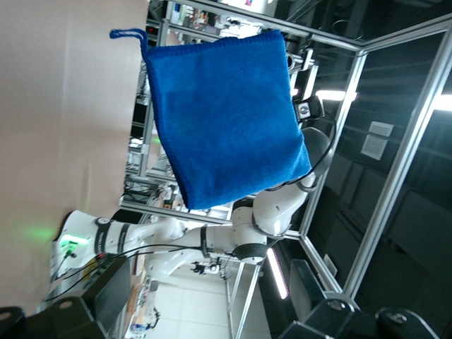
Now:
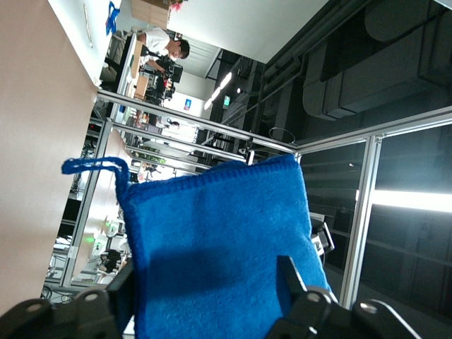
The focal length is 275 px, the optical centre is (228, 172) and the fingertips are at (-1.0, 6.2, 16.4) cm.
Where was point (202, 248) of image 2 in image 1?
[200, 94]
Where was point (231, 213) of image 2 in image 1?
[220, 72]
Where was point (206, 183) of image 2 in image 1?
[203, 50]
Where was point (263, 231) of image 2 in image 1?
[244, 86]
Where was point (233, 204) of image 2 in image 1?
[222, 66]
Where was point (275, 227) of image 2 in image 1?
[255, 85]
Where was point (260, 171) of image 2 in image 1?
[244, 42]
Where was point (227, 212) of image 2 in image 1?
[218, 71]
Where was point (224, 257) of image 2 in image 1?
[215, 100]
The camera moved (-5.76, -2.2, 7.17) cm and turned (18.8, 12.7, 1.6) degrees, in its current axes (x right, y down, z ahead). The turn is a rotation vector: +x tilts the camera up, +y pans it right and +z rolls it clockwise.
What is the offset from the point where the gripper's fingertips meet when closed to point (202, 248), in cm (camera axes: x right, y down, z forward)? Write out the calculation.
Same point in image 1: (200, 94)
Lens distortion: small
With the camera's turn undone = (200, 94) rotated by (-18.8, -12.7, -1.6) degrees = (137, 187)
Shift in x = 137 - 202 = -65 px
Pixels from centre = 137 - 228 = -91 px
Depth = (focal length · move right - pixels from centre · move ahead) / shift = (275 · (-5.76) - (-91) · 7.17) / (-65) = (-1584 - (-652.47)) / (-65) = -931.53 / (-65) = 14.3 cm
Right of the camera = (x - centre x) · depth / focal length = (202 - 228) · 14.3 / 275 = -1.4 cm
Down from the camera = (y - centre y) · depth / focal length = (248 - 172) · 14.3 / 275 = 4.0 cm
From the fingertips = (right, down, depth) - fingertips = (-1.4, 4.0, 14.3) - (-1.0, 6.2, 16.4) = (-0.4, -2.2, -2.1) cm
Between the fingers? no
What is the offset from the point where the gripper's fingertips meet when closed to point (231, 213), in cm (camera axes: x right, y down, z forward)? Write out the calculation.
Same point in image 1: (220, 72)
Lens distortion: small
With the camera's turn undone = (220, 72) rotated by (-18.8, -12.7, -1.6) degrees = (158, 166)
Shift in x = 158 - 231 = -73 px
Pixels from centre = 158 - 228 = -70 px
Depth = (focal length · move right - pixels from centre · move ahead) / shift = (275 · (-5.76) - (-70) · 7.17) / (-73) = (-1584 - (-501.9)) / (-73) = -1082.1 / (-73) = 14.8 cm
Right of the camera = (x - centre x) · depth / focal length = (231 - 228) · 14.8 / 275 = 0.2 cm
Down from the camera = (y - centre y) · depth / focal length = (213 - 172) · 14.8 / 275 = 2.2 cm
From the fingertips = (right, down, depth) - fingertips = (0.2, 2.2, 14.8) - (-1.0, 6.2, 16.4) = (1.2, -4.0, -1.6) cm
Between the fingers? no
